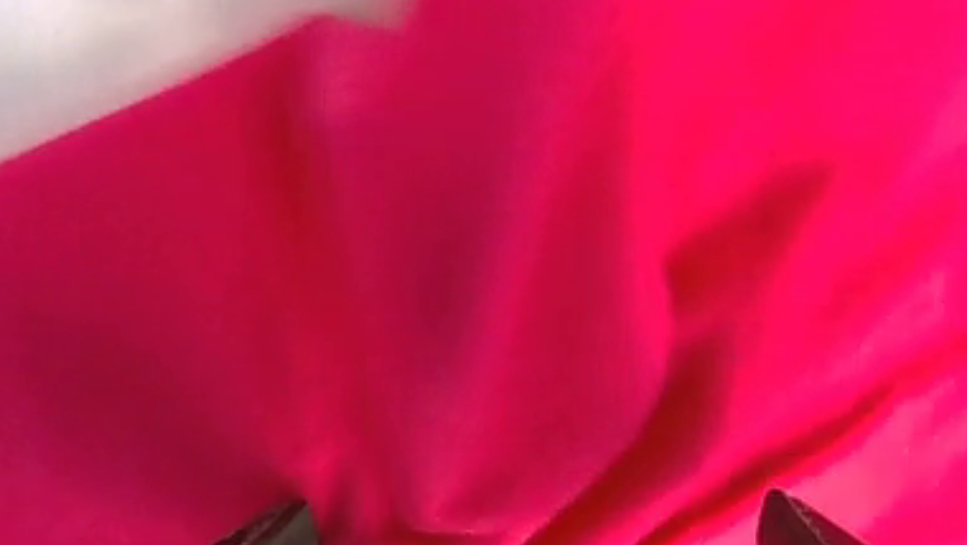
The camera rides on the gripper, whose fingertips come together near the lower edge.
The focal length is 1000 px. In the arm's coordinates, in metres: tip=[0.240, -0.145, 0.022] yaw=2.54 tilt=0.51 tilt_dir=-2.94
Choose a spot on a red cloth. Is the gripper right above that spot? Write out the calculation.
Red cloth: pixel (858, 146)
Going straight down, the gripper lands at: (518, 505)
Gap right in the picture ≈ 0.056 m
Gap up in the picture ≈ 0.049 m
Picture right, in the arm's axes = (cos(yaw), sin(yaw)) = (cos(2.54), sin(2.54)) = (-0.824, 0.566)
Picture up, in the arm's axes = (-sin(yaw), cos(yaw)) = (-0.566, -0.824)
Move = gap right × picture right + gap up × picture up = 0.056 × (-0.824, 0.566) + 0.049 × (-0.566, -0.824) = (-0.074, -0.009) m
New position = tip + move = (0.240, -0.145) + (-0.074, -0.009) = (0.166, -0.154) m
Distance to move = √((-0.074)² + (-0.009)²) = 0.075 m
Lined up (within 0.02 m)? 0.075 ≥ 0.02, so no
